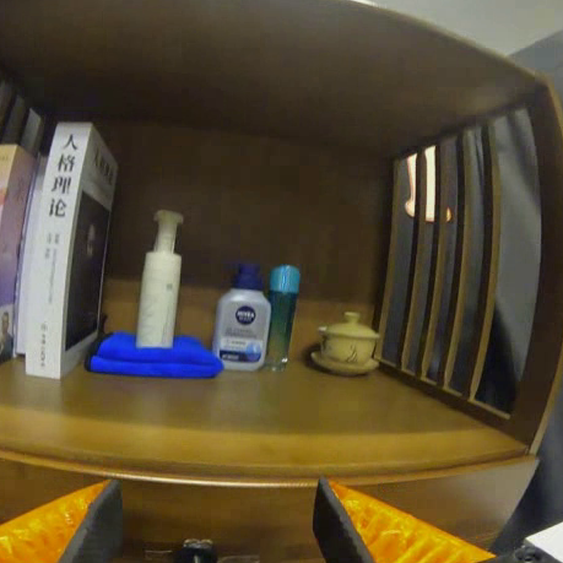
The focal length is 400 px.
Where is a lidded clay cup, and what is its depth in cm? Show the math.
Position in the image: (346, 345)
Edge pixels: (319, 340), (378, 346)
Size in pixels = √((378 − 319)² + (346 − 340)²) = 59 px
Actual size ≈ 7.7 cm
Depth = focal length × actual size ÷ size in pixels = 400 × 7.7 ÷ 59 = 52.2 cm
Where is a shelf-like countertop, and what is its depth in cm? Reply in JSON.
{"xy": [185, 412], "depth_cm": 29.8}
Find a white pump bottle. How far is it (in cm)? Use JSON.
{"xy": [160, 282], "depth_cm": 43.5}
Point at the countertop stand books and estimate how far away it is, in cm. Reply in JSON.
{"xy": [50, 252], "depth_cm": 31.8}
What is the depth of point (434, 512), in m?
0.23
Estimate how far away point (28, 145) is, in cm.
45.6
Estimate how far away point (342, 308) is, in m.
0.59
